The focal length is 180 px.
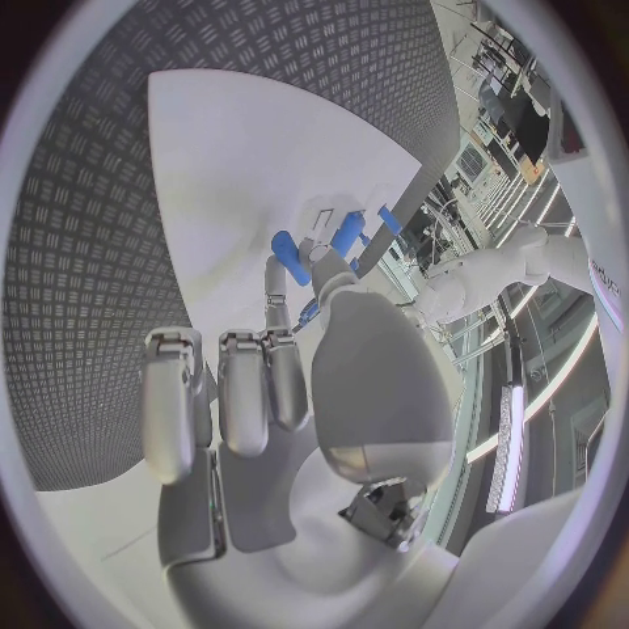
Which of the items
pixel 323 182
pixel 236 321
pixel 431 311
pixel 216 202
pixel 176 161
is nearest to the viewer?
pixel 176 161

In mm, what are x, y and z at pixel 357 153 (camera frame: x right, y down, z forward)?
(44, -114, 130)

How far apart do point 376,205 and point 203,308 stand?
25.9 centimetres

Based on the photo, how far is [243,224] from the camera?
0.110m

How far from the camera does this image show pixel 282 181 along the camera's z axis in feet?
0.348

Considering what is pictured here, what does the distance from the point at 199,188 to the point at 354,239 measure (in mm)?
153

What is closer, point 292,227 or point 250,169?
point 250,169

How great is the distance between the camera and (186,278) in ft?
0.342

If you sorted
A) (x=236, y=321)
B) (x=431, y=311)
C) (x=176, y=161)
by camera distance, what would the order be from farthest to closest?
(x=431, y=311) > (x=236, y=321) > (x=176, y=161)

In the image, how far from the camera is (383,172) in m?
0.181

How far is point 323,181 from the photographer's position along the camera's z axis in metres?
0.131

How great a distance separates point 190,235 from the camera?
0.280 feet

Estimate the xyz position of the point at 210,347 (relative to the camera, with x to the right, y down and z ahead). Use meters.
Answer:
(-0.124, 0.035, 0.204)

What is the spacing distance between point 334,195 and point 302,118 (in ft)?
0.276

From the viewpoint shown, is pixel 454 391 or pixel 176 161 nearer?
pixel 176 161

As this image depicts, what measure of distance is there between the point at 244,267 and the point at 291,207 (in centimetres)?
5.7

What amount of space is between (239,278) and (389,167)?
0.691ft

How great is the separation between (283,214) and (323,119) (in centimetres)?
6.4

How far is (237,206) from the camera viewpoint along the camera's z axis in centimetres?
9.6

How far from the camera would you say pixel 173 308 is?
11.6 cm

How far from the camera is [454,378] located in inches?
39.42

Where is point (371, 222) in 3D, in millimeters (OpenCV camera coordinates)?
(111, -128, 281)

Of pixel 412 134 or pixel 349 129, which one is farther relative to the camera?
pixel 412 134
